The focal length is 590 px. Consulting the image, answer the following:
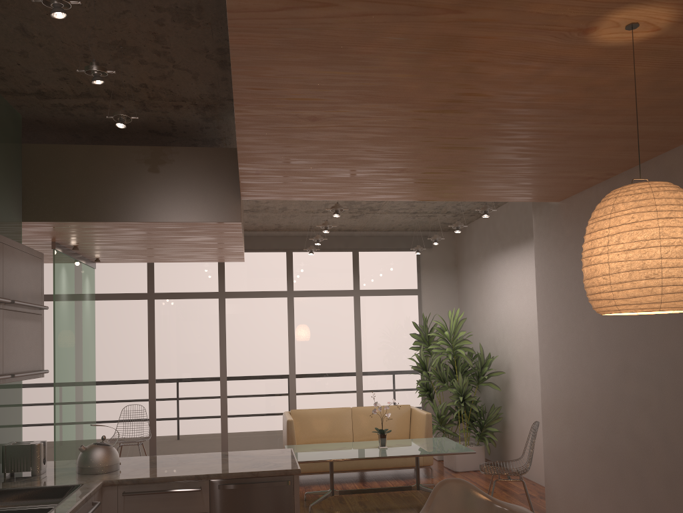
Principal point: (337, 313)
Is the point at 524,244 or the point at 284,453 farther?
the point at 524,244

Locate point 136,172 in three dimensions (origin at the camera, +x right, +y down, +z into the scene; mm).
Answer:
(-1492, -1052, 4376)

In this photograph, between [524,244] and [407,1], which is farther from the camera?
[524,244]

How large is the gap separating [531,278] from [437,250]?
8.48ft

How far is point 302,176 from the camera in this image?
12.8 ft

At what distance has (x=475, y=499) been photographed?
11.4 ft

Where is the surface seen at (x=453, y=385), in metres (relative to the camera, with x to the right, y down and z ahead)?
(1.50, 0.91, 7.56)

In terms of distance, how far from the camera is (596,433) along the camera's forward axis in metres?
4.39

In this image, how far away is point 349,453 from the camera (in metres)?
5.97

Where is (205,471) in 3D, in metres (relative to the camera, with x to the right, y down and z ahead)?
(-0.83, 1.00, 3.72)

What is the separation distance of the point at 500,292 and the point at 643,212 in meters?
5.92

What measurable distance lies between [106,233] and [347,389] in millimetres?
5006

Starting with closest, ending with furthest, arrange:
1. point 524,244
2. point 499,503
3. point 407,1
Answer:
point 407,1
point 499,503
point 524,244

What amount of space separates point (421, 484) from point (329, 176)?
12.4 feet

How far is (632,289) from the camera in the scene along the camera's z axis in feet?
6.28

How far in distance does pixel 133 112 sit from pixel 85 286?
2331mm

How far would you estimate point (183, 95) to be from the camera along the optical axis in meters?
4.01

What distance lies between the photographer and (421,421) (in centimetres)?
733

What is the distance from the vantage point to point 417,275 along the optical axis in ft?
30.2

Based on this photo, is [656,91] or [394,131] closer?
[656,91]

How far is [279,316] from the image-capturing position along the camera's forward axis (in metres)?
8.87

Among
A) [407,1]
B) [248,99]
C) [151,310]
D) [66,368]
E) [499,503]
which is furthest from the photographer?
[151,310]

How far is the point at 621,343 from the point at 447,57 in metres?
2.63
